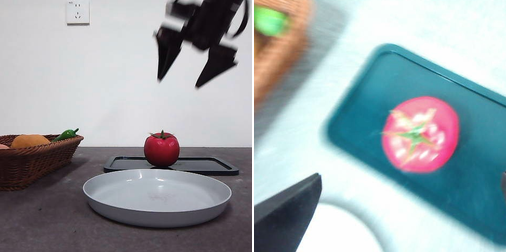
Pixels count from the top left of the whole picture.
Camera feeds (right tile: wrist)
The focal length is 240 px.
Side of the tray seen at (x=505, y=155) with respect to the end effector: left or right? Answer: Right.
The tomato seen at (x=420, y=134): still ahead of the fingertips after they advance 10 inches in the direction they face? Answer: No.
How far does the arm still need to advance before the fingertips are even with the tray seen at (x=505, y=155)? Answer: 5.8 inches.
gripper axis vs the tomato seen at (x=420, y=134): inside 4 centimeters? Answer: Yes.
